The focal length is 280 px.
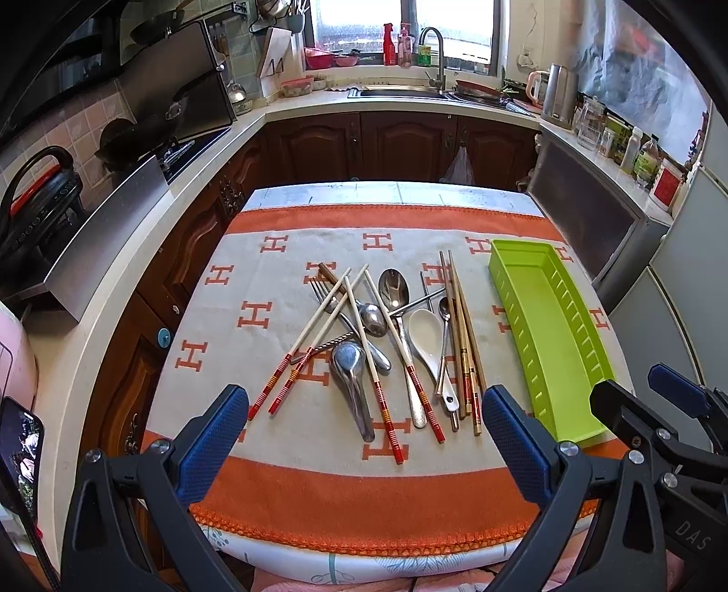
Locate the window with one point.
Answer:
[359,29]

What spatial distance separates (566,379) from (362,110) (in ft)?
3.286

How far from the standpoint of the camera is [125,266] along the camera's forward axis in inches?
12.20

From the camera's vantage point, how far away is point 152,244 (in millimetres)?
369

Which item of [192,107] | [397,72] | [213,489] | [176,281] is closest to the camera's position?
[213,489]

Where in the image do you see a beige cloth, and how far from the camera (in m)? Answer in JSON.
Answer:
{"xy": [255, 283], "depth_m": 0.404}

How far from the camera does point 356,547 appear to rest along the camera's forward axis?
0.632 ft

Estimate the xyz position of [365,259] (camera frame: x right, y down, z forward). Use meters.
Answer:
(0.005, -0.076, 0.423)

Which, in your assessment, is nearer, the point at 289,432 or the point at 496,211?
the point at 289,432

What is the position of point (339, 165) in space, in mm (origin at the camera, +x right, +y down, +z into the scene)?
(-91, -564, 1001)

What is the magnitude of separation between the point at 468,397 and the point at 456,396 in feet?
0.047

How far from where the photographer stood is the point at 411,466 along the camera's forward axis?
0.801 feet

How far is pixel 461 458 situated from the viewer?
0.244 meters

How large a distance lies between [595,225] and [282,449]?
0.970 meters

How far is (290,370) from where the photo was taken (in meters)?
0.316

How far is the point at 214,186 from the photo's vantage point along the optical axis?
57.8 cm

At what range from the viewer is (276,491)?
23.0 cm

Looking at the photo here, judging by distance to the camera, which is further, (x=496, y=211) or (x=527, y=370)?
(x=496, y=211)

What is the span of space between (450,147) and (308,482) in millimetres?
1132
